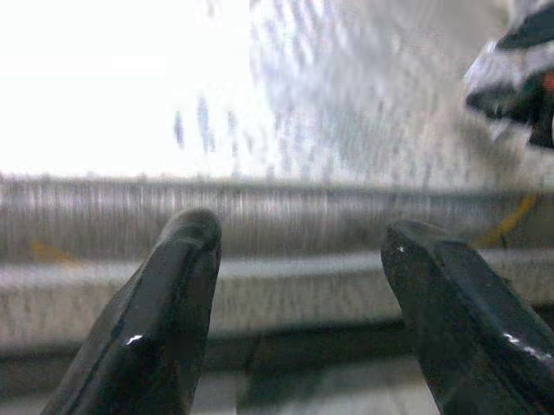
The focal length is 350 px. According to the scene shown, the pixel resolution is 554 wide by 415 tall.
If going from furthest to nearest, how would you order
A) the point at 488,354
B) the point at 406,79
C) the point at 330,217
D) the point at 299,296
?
the point at 406,79, the point at 299,296, the point at 330,217, the point at 488,354

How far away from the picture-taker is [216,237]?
0.309 feet

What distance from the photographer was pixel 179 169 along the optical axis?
0.243 m

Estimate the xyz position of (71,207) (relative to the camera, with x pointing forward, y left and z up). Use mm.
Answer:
(225, 135, 2)

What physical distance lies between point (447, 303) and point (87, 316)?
1.031 feet

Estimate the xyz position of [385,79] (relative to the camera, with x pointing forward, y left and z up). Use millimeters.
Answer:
(392, -119, 148)

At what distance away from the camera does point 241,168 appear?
0.256 metres

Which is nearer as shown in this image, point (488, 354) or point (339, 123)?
point (488, 354)

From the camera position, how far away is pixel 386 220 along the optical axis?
0.284 metres

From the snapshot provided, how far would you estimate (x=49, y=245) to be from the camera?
23.2 centimetres

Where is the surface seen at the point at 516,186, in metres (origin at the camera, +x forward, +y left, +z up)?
(0.315, -0.214, 0.022)

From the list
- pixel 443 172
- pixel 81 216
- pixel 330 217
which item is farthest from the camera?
pixel 443 172

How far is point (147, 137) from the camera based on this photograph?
0.840 ft

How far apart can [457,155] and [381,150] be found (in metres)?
0.080

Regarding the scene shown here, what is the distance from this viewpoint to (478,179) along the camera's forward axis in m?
0.309

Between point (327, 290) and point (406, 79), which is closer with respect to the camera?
point (327, 290)

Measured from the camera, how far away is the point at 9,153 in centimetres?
22.2

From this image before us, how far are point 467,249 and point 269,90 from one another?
28.5 centimetres

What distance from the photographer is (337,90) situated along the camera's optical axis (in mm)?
353

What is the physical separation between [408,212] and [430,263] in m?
0.223

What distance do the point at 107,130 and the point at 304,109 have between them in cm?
16.5

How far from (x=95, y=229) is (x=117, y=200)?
0.084ft

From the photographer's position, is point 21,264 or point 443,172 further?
point 443,172
